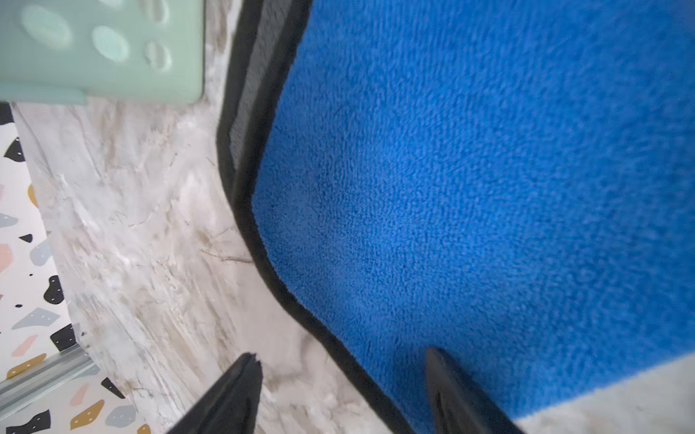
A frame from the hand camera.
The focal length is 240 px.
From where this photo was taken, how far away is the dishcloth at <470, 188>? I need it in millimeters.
approximately 76 mm
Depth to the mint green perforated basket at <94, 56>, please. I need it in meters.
approximately 0.075 m
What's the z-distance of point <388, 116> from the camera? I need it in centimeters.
approximately 8.2 cm
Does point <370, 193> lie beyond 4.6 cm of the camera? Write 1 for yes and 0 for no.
1
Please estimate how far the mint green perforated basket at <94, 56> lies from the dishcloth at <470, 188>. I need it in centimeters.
approximately 12.3 cm
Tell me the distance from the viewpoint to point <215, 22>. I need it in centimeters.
approximately 10.3 cm
